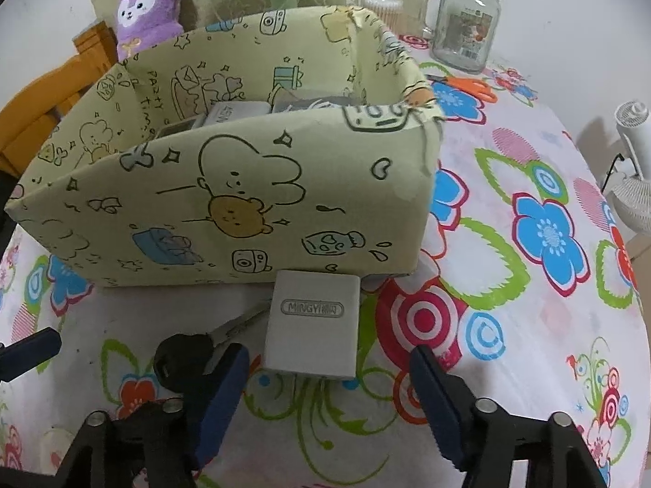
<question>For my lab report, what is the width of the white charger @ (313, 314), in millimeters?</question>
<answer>Somewhere near 38 mm.</answer>
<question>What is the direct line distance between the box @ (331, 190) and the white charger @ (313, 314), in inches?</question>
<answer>About 2.3 in, straight-line.</answer>
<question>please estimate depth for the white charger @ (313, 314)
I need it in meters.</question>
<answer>Its depth is about 0.120 m.</answer>
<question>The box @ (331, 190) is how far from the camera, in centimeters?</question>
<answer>About 8.0 cm from the camera.</answer>
